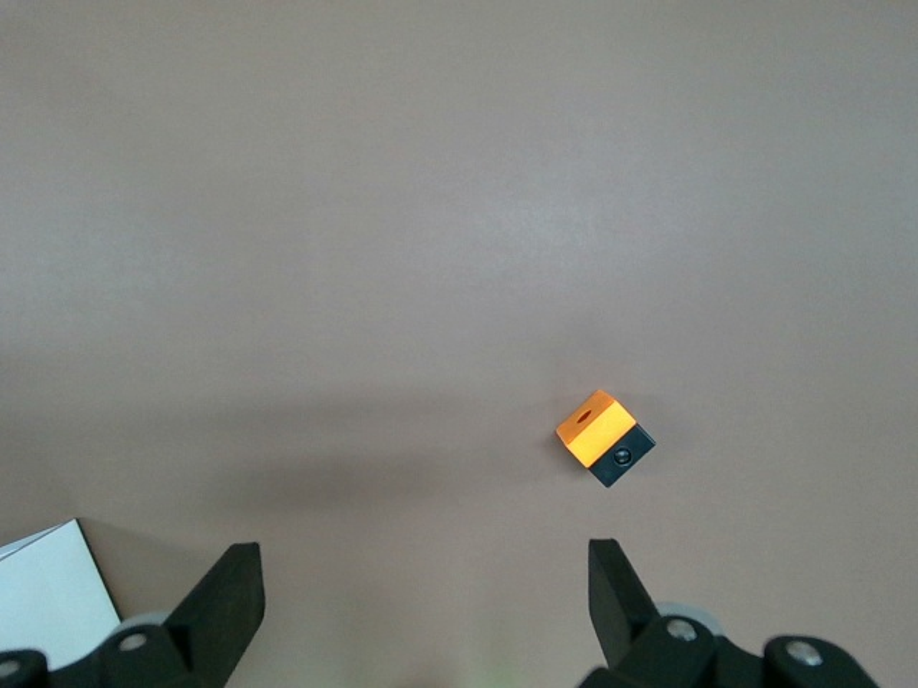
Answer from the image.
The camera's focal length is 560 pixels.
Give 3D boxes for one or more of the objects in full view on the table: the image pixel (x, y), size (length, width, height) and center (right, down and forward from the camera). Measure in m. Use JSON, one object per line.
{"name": "orange and black block", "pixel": [601, 435], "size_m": [0.073, 0.071, 0.078], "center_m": [0.156, 0.098, 0.613]}

